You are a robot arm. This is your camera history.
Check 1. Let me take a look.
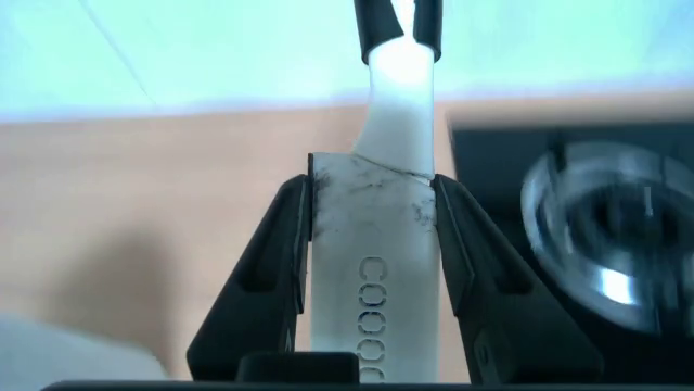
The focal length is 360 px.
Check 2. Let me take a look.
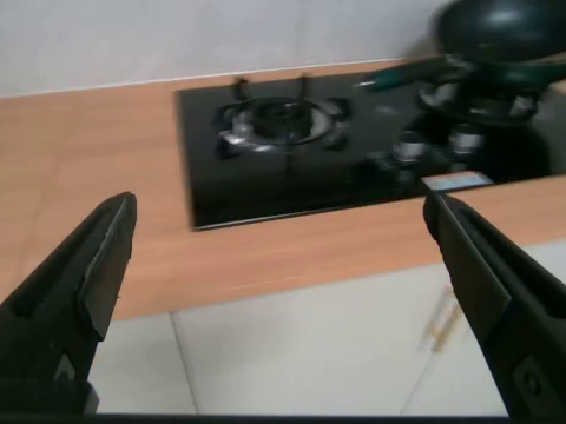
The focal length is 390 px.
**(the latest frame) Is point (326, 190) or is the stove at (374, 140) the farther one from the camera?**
the stove at (374, 140)

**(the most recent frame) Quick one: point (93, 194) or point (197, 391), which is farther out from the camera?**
point (197, 391)

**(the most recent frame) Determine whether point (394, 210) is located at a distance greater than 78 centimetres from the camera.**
no

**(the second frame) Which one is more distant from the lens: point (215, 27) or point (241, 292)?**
point (215, 27)

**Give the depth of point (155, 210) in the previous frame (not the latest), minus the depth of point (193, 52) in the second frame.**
-26.0 centimetres

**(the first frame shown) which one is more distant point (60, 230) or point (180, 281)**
point (60, 230)

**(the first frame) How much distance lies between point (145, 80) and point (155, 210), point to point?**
21.5 centimetres

